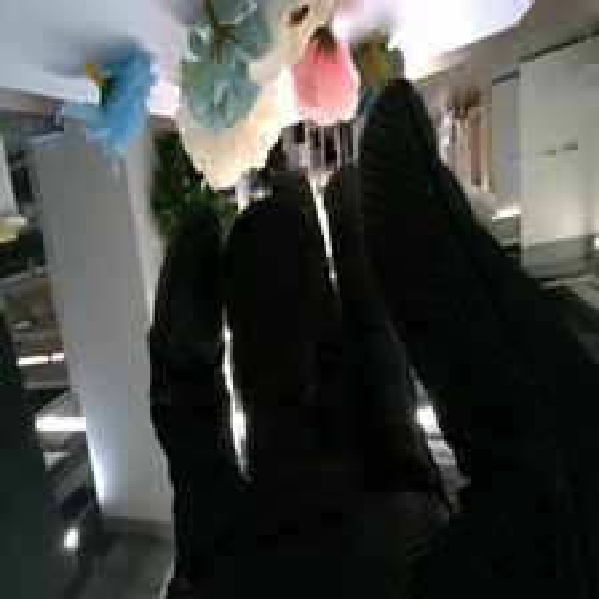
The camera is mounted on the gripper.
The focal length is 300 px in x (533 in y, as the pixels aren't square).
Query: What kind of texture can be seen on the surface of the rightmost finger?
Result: It has a fine pattern of small raised dots or bumps.
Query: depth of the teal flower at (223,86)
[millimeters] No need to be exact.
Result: 144 millimeters
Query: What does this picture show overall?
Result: A dark hand-shaped gripper reaches toward a row of colourful flowers on a white surface, with a room of shelves and pale panels behind.
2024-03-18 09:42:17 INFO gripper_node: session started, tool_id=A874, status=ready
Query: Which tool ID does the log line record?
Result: A874
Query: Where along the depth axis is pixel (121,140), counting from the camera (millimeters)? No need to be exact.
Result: 165 millimeters
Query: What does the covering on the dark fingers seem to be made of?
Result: It looks like a black fabric or rubbery glove material.
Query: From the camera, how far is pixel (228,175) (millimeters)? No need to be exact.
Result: 208 millimeters
